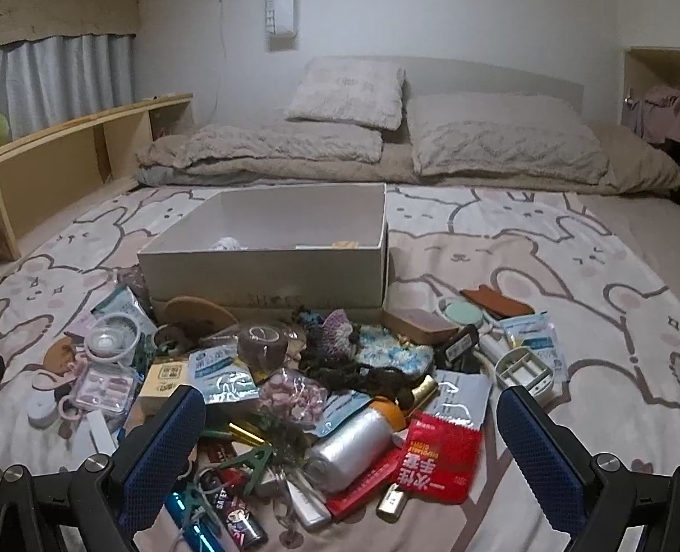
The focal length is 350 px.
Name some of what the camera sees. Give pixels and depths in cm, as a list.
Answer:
- box (271, 268): 36.9 cm
- bunny blanket (563, 307): 42.8 cm
- blue lighter (196, 523): 20.3 cm
- silver bottle (350, 445): 24.3 cm
- red packet (442, 456): 23.8 cm

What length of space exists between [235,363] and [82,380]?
0.661ft

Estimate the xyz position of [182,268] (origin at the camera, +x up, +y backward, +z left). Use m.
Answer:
(0.010, -0.385, 0.188)

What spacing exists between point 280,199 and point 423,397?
430 mm

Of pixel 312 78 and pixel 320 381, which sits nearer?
pixel 320 381

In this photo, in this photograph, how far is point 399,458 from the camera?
0.240 metres

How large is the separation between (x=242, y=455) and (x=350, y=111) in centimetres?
107.5

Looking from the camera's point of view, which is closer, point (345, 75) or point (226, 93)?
point (345, 75)

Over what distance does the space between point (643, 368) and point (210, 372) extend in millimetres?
507

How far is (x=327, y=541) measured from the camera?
0.203 metres

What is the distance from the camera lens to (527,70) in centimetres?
109.4

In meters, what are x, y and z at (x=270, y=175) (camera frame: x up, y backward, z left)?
(0.307, -1.010, 0.211)

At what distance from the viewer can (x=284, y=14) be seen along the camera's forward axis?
1.034 m

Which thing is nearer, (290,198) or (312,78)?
(290,198)

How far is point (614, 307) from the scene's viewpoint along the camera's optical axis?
0.411 meters

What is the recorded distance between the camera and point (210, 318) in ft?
1.191

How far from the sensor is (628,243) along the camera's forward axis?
56.0 cm

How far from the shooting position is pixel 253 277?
37.7cm
